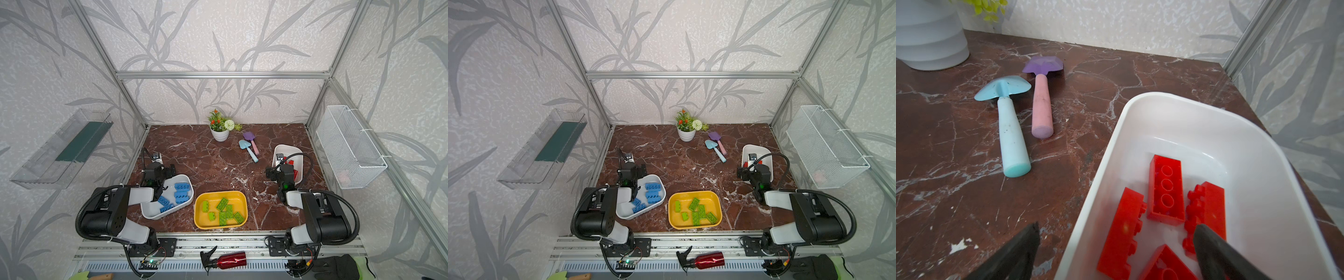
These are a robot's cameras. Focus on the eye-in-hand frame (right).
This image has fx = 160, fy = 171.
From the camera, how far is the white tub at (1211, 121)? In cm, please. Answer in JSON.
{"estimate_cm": 19.2}
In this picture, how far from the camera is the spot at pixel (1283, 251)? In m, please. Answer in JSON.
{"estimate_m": 0.125}
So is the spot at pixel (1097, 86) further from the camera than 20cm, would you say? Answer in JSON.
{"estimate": true}
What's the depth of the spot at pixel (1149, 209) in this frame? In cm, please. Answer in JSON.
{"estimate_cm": 15.6}
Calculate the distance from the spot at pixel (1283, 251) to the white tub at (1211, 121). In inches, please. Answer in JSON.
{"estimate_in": 4.9}
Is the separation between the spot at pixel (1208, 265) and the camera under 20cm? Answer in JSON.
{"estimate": true}
